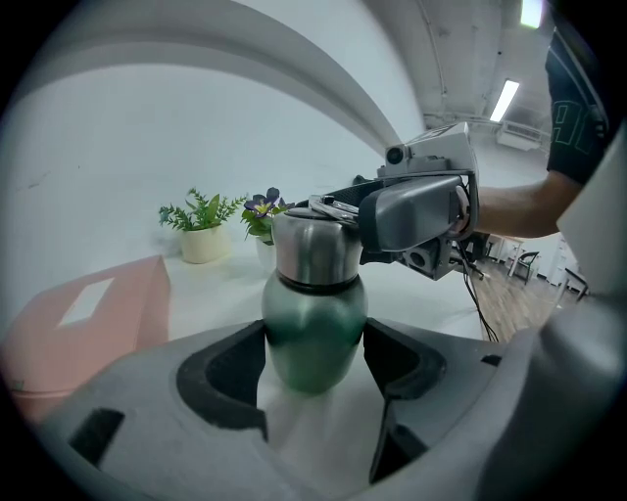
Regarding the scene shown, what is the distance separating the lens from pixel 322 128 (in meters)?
0.592

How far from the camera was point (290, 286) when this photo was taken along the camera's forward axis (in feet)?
0.226

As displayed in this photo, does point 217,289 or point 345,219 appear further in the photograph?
point 217,289

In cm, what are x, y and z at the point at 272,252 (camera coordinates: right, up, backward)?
(-6.9, -0.7, -24.4)

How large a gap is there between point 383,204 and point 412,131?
231.8 centimetres

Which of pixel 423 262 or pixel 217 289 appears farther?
pixel 217 289

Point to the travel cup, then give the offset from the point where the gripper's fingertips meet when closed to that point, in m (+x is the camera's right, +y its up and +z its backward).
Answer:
(313, 308), offset (-0.008, 0.026, 0.046)

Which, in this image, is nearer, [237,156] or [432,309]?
[432,309]

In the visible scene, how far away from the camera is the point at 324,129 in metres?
0.603

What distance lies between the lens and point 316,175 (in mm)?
652

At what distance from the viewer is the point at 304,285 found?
0.219 ft

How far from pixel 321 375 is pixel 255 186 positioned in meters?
0.526

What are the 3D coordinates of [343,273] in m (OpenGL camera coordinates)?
(0.014, -0.011, -0.067)

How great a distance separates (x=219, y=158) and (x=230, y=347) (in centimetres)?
49.5

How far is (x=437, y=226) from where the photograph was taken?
6.4 centimetres

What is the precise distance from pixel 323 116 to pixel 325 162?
0.234 m

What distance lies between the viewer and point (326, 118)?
0.588 meters

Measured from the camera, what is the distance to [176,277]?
0.790ft
